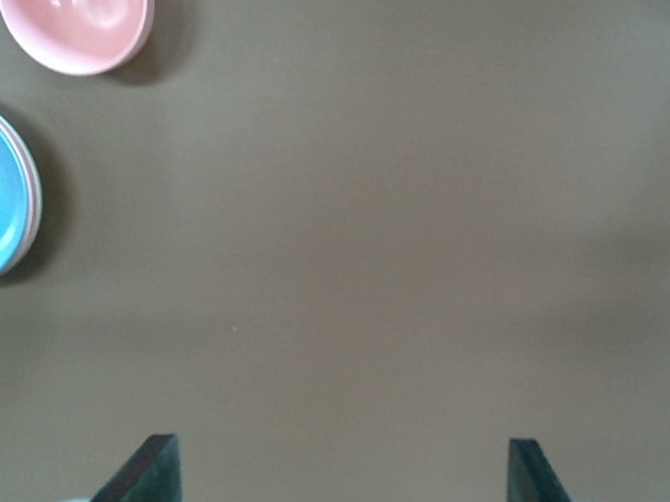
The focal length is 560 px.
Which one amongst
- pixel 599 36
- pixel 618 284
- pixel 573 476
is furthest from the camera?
pixel 573 476

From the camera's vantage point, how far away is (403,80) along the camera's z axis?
0.531 m

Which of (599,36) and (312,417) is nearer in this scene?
(599,36)

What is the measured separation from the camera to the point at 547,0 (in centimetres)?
49.7

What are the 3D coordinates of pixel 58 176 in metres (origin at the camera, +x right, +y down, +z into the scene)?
(-0.286, -0.077, 0.605)

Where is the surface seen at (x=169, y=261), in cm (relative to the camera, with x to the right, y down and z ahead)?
(-17.3, 1.1, 60.7)

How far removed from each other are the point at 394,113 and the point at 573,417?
1.227ft

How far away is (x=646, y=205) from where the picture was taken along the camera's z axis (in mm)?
523

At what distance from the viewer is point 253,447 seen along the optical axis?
64.3 centimetres

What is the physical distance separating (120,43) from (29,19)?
3.10 inches

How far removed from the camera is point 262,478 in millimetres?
650

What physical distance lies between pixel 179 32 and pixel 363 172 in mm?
223

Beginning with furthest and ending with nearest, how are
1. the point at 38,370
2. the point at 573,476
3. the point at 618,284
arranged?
the point at 38,370 > the point at 573,476 > the point at 618,284

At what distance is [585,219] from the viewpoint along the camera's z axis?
0.534 meters

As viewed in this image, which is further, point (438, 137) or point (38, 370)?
point (38, 370)

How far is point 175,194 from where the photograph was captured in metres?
0.590

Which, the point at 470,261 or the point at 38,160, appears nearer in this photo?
the point at 470,261

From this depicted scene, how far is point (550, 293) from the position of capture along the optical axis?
1.821 ft

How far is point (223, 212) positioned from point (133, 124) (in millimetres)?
124

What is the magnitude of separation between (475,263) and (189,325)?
31.3 cm

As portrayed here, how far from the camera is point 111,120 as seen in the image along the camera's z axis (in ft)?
1.912

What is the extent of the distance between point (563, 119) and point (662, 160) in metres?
0.105

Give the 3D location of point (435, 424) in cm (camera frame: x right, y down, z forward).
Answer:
(11.0, 19.1, 60.5)
